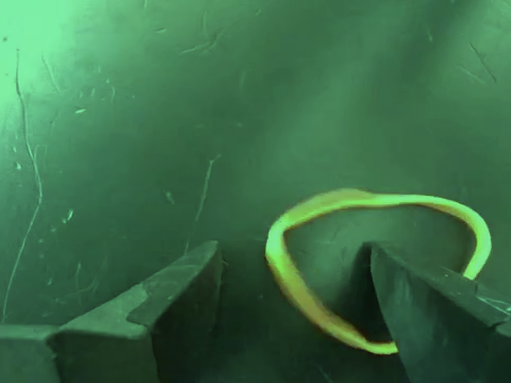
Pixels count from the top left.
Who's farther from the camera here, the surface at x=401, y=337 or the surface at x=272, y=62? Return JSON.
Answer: {"answer": "surface at x=272, y=62"}
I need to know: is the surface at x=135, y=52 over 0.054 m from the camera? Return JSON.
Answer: {"answer": true}
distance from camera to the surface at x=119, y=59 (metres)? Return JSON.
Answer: {"answer_m": 0.125}
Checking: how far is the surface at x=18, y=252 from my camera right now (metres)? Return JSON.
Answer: {"answer_m": 0.110}
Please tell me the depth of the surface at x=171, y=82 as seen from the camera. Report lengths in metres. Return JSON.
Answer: {"answer_m": 0.122}
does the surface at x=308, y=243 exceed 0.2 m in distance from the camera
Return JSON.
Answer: {"answer": false}
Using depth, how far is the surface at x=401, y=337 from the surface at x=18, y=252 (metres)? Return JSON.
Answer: {"answer_m": 0.116}
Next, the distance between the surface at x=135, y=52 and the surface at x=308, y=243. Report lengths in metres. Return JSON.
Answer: {"answer_m": 0.091}
